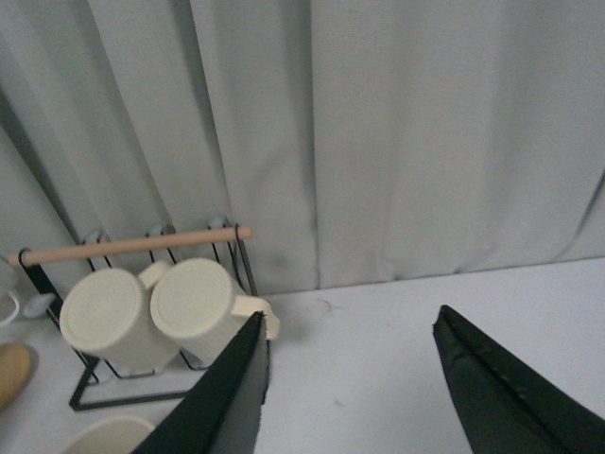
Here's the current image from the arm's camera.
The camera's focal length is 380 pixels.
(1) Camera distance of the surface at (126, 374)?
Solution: 17.6 inches
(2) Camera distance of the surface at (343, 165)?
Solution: 15.3 inches
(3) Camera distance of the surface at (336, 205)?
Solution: 16.6 inches
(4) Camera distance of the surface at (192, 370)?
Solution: 17.4 inches
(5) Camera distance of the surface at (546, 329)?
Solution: 17.7 inches
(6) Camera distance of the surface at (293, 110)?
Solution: 14.1 inches
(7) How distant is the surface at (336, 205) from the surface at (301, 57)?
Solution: 6.3 inches
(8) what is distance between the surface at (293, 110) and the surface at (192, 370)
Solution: 12.4 inches
